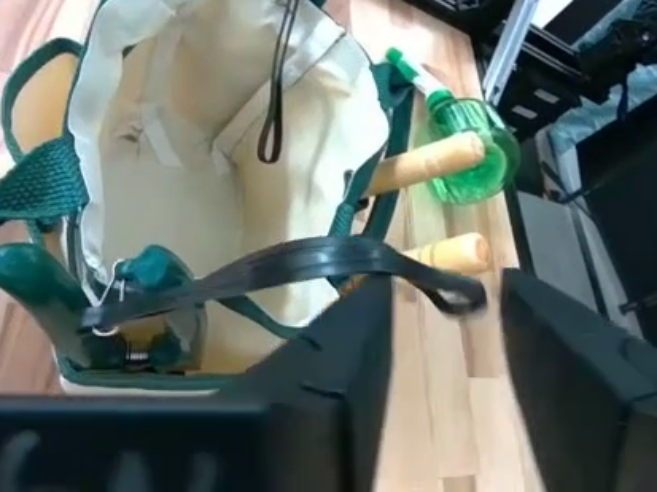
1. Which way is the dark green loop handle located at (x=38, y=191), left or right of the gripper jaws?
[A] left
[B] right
A
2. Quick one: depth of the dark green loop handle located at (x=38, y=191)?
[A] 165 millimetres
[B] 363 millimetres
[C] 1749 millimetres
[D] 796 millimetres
A
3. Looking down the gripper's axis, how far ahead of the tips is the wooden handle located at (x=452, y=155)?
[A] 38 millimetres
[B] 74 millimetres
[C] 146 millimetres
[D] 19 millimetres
C
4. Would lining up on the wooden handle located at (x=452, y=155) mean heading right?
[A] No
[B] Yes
B
